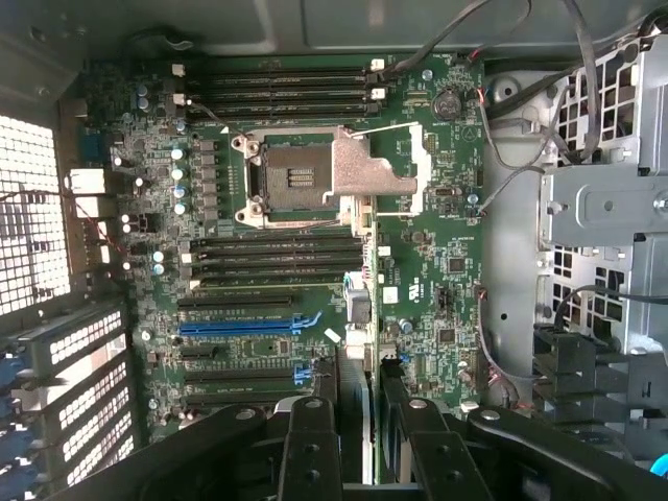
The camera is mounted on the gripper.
the point at (39,457) distance from lens: 0.23 m
the CPU socket depth value: 0.32 m
